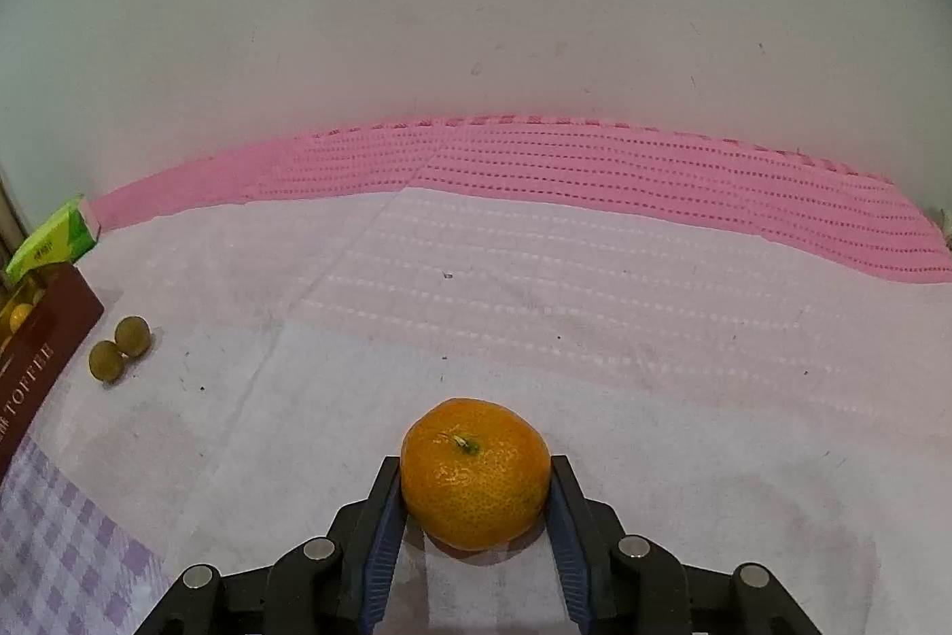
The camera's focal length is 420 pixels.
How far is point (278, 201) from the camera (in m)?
0.282
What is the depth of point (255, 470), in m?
0.135
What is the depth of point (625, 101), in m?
0.297
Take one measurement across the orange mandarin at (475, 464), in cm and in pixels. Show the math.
Physical span ≈ 4.1 cm
Endpoints: (457, 550), (489, 402)
Span in the image = sqrt((489 - 457)^2 + (550 - 402)^2) = 151 px
